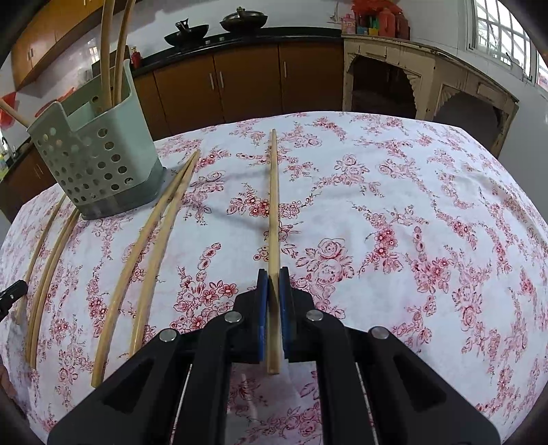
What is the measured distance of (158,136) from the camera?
1190 mm

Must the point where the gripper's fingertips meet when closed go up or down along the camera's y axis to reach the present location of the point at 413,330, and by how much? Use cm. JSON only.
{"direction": "down", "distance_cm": 3.0}

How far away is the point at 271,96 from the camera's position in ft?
3.74

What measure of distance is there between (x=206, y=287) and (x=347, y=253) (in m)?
0.10

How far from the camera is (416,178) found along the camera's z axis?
0.616 ft

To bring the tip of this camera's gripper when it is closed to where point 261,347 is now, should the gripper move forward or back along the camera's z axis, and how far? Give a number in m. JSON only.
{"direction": "back", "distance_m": 0.067}

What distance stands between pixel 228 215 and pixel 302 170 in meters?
0.09

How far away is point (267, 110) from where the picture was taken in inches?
47.75

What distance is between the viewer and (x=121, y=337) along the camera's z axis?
10.2 cm

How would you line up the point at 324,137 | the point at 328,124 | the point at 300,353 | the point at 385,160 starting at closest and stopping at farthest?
the point at 300,353, the point at 385,160, the point at 324,137, the point at 328,124

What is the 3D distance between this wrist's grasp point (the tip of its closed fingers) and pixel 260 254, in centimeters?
2.2

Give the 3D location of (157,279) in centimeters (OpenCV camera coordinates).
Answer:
(-8.3, 4.1, 13.2)

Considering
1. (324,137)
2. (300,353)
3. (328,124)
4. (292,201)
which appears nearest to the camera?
(300,353)

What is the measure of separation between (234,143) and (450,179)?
27.4cm

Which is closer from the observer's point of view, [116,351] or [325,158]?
[116,351]

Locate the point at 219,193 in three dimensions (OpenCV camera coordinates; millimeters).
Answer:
(-50, -26, 187)

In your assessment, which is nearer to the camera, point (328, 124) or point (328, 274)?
point (328, 274)

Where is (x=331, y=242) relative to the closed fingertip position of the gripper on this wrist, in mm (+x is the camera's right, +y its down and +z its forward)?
(39, -23, 15)

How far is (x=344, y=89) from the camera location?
107.8 centimetres

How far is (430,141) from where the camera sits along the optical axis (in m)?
0.25

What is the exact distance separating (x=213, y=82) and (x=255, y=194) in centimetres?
119.4

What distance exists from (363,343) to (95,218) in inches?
10.71

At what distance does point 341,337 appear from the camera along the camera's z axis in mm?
61

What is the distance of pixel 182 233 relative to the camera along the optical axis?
0.521 ft

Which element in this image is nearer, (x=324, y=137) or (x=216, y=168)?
(x=216, y=168)

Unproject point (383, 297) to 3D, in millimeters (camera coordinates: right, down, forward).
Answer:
(69, 47, 114)

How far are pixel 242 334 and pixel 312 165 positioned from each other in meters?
0.18
